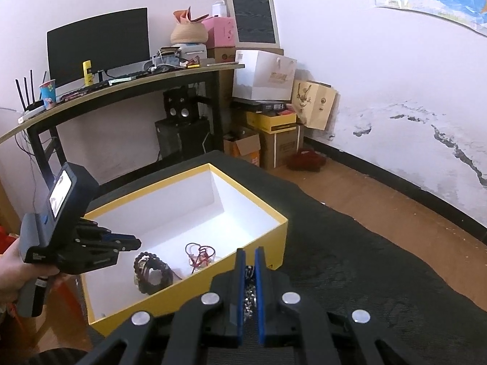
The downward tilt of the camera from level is 32°.
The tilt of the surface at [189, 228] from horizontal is 3°.
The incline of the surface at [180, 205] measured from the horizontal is 90°.
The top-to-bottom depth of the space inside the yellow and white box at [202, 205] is 4 in.
